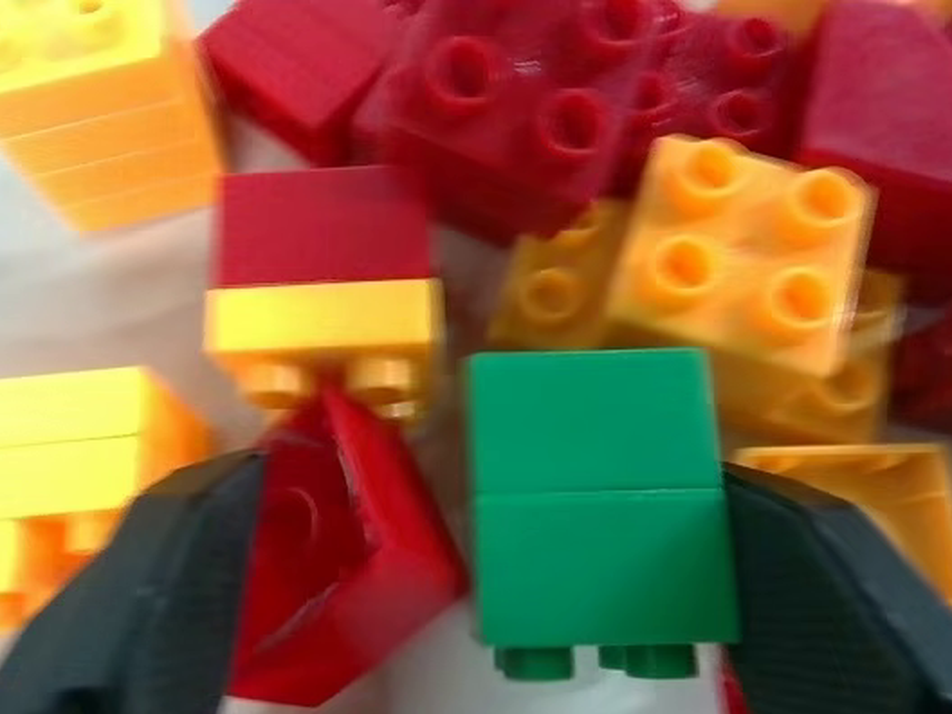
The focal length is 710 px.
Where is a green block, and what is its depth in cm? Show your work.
Position in the image: (563, 422)
Edge pixels: (468, 424), (712, 417)
Span in the image = sqrt((712 - 468)**2 + (424 - 417)**2) = 244 px
Actual span ~ 3.1 cm
Distance from the camera = focal length * actual span / span in the image = 710 * 3.1 / 244 = 9.0 cm
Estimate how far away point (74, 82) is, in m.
0.111
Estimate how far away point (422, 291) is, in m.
0.104
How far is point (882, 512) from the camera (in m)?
0.106
